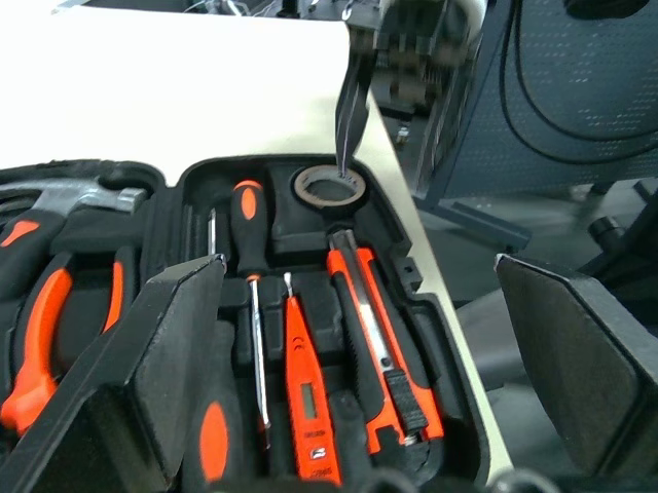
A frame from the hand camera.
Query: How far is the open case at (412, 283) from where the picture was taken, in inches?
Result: 9.4 in.
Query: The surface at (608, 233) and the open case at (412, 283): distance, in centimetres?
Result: The distance is about 53.0 cm.
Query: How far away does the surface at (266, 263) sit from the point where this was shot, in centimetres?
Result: Somewhere near 25.1 cm.
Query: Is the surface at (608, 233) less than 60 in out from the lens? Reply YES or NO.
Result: YES.
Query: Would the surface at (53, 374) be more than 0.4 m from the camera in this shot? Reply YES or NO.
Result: NO.
